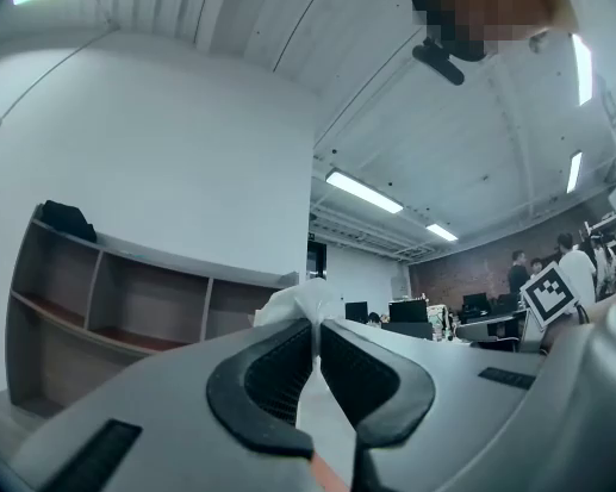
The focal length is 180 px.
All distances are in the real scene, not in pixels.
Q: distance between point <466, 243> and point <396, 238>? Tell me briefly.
I'd say 203.8 centimeters.
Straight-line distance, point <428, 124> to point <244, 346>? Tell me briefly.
Around 220.1 centimeters.
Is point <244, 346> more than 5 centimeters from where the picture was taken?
Yes.
